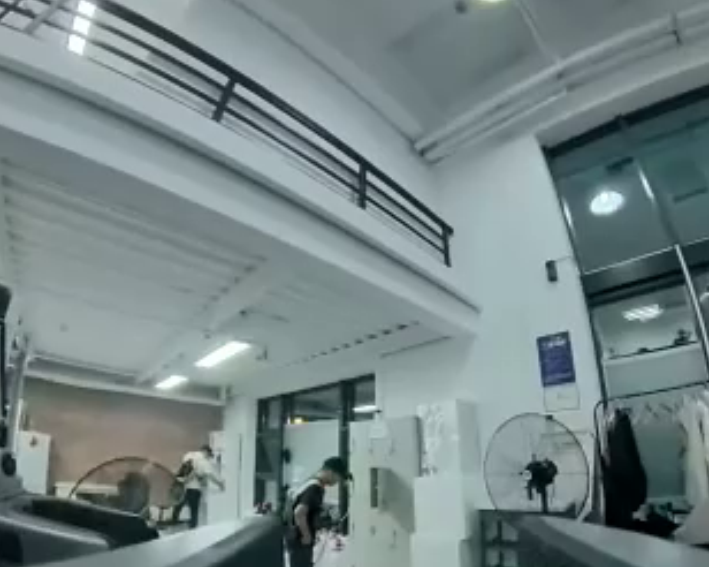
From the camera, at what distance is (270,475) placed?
534.1cm

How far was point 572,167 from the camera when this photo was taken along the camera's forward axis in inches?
140.11

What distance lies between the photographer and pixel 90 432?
16.134 ft

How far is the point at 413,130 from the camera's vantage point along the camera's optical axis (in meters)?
4.40

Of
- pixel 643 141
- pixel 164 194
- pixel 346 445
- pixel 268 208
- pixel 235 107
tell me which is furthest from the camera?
pixel 346 445

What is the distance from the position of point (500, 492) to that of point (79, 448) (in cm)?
640.3

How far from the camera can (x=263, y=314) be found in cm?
366.6

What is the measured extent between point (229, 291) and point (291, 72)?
222.3 cm

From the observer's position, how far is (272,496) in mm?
5129

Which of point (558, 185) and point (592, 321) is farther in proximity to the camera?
point (558, 185)

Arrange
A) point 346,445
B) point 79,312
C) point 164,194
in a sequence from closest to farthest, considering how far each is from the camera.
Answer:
point 164,194 → point 79,312 → point 346,445

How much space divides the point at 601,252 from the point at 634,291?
534mm

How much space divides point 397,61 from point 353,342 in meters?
3.73

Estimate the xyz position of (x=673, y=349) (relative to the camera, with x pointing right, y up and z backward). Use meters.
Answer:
(2.654, -0.439, -2.194)

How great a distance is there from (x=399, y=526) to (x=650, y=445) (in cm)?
231.9

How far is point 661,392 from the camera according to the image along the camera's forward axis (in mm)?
1963

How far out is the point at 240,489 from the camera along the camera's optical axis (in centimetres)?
512.4

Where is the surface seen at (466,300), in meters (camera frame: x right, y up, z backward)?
(1.095, -0.152, -3.317)

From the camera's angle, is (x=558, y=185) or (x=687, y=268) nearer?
(x=687, y=268)

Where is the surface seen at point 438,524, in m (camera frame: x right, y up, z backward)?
(0.676, -1.980, -2.393)

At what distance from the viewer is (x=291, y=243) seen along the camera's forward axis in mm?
2075

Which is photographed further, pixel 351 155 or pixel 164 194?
pixel 351 155

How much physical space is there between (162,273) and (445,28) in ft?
13.69
